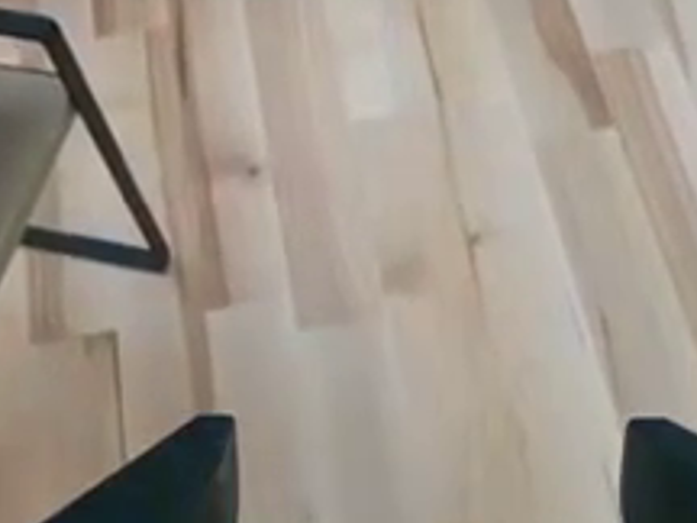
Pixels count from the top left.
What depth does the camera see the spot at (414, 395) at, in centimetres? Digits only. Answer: 48.3
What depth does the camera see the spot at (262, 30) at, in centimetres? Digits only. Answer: 59.4
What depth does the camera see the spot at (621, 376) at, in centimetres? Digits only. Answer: 48.0
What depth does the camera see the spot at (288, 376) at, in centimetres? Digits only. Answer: 49.2
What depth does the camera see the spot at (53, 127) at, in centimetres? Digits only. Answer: 38.9
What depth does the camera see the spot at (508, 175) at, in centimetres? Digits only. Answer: 53.6
